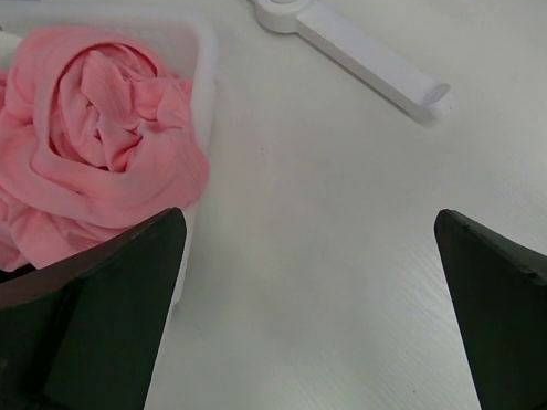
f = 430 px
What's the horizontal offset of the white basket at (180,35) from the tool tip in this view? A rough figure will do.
Left by 4 in.
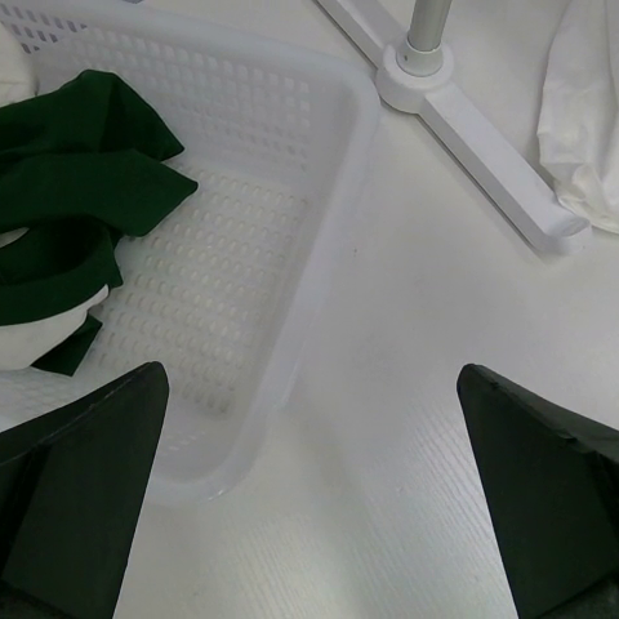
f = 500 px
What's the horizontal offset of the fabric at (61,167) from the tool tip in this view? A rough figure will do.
Left by 6 in.
